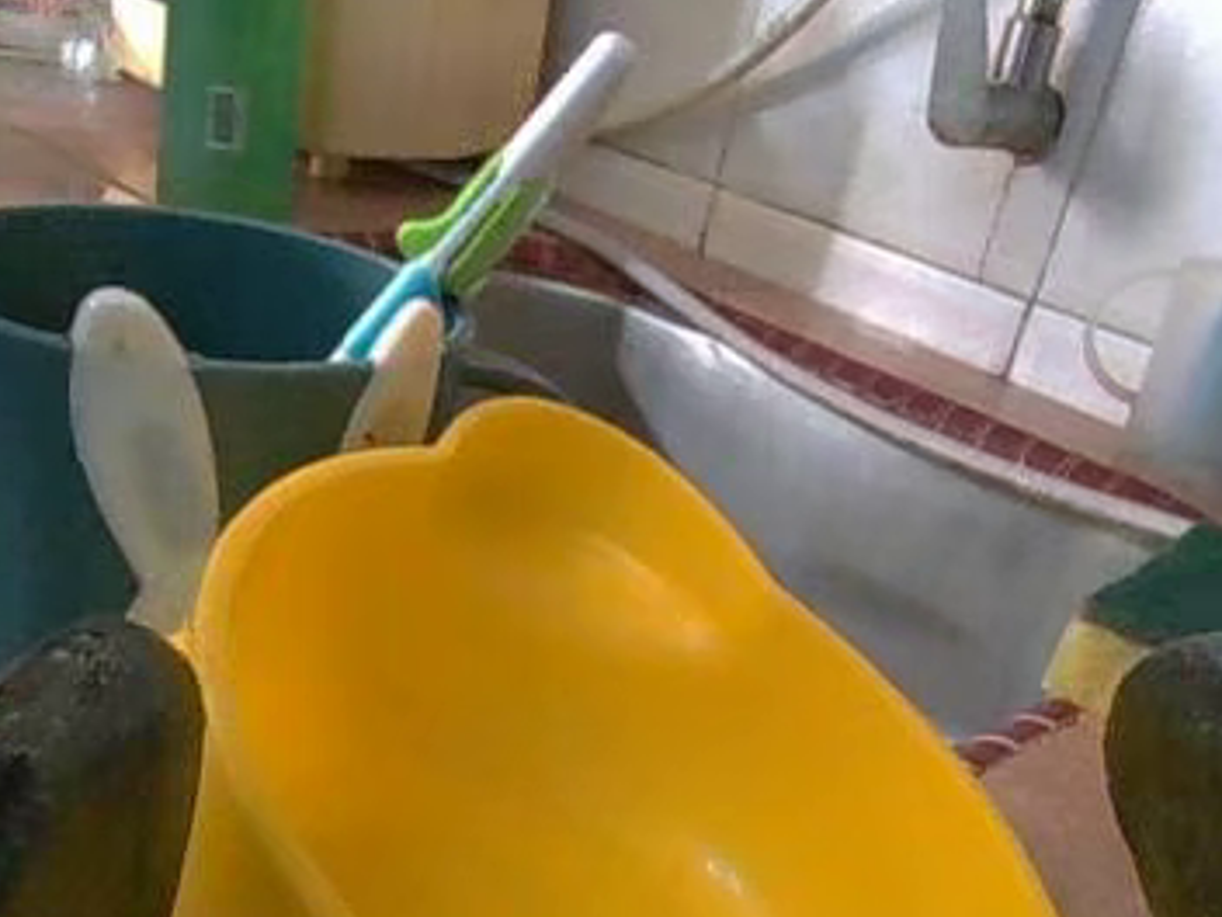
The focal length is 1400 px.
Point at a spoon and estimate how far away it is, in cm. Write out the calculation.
Location: (133, 394)
Edges: (86, 474), (211, 442)
Span in the image = sqrt((211 - 86)**2 + (474 - 442)**2) = 129 px
Real span ~ 1.7 cm
Distance = focal length * real span / span in the image = 1400 * 1.7 / 129 = 18.4 cm
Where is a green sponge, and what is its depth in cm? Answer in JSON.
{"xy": [1213, 585], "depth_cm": 38.4}
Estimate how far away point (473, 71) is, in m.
0.742
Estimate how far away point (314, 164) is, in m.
0.723
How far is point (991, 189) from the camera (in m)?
0.639
